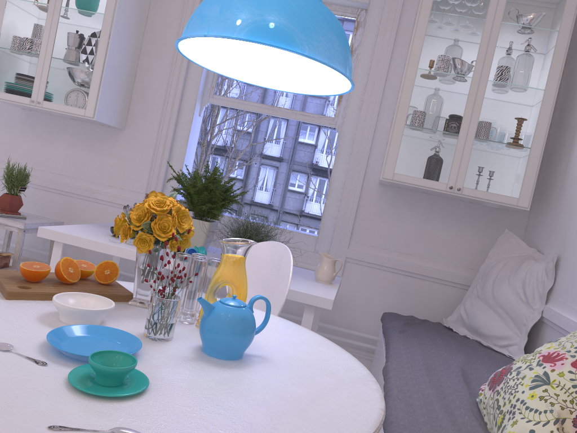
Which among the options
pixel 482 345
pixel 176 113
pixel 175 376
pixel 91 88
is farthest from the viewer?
pixel 176 113

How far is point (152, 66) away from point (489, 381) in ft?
9.57

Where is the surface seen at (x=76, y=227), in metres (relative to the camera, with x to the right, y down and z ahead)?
(-1.16, 0.06, 2.73)

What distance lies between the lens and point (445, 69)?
9.13ft

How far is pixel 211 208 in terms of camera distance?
9.35 ft

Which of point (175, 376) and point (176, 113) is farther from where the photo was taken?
point (176, 113)

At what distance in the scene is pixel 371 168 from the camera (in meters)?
3.24

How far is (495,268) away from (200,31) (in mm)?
2211

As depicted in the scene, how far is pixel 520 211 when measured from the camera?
3.10 m

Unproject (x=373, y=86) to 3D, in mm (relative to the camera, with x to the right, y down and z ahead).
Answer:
(548, -840, 3231)

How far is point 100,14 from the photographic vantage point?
3.10 metres

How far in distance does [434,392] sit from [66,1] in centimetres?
306

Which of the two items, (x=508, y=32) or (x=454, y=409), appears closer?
(x=454, y=409)

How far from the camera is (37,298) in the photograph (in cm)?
133

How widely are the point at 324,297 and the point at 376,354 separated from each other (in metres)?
0.80

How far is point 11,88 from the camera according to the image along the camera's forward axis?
320cm

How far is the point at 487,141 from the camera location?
2.75 m

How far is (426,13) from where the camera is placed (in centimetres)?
279

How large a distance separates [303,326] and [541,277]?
1.27 m

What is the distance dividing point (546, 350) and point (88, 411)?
1.23 meters

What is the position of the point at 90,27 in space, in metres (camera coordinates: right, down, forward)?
(-1.23, -1.18, 3.11)

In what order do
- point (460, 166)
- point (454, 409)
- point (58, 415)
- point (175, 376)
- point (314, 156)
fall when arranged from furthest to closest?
point (314, 156), point (460, 166), point (454, 409), point (175, 376), point (58, 415)

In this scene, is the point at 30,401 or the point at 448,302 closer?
the point at 30,401
